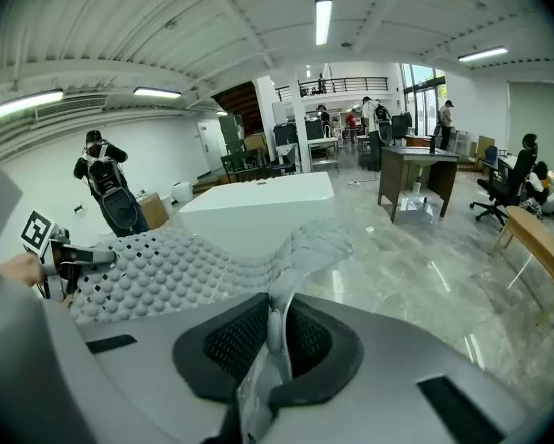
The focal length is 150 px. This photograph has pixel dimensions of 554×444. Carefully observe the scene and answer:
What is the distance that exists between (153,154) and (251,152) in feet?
8.548

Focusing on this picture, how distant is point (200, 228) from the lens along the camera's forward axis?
1392mm

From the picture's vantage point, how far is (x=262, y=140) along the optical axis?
12.180ft

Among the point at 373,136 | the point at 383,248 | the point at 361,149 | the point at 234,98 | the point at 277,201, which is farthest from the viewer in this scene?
the point at 234,98

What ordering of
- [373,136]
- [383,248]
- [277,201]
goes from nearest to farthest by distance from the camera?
[277,201] → [383,248] → [373,136]

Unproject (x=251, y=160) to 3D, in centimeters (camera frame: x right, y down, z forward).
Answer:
(-70.4, -172.6, 403.3)

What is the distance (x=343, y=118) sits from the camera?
180.67 inches

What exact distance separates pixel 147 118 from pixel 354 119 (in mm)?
6255

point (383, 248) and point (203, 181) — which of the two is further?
point (203, 181)

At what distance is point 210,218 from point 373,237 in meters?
1.576

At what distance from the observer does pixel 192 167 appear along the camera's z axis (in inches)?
175.80

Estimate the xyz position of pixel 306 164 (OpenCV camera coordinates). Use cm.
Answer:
(75.5, -147.2, 371.2)

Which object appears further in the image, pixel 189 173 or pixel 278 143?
pixel 189 173

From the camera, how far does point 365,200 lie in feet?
6.638

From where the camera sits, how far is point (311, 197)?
1047mm

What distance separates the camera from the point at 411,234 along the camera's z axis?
49.51 inches

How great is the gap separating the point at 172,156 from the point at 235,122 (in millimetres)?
2088

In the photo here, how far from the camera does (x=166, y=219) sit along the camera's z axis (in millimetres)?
2906

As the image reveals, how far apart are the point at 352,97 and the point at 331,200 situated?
19.397ft

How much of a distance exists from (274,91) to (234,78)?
2191mm

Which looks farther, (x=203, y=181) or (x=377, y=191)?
(x=203, y=181)

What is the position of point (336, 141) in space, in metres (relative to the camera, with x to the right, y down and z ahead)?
(1.419, -1.902, 3.209)

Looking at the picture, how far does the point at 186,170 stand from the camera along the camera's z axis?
13.855 feet
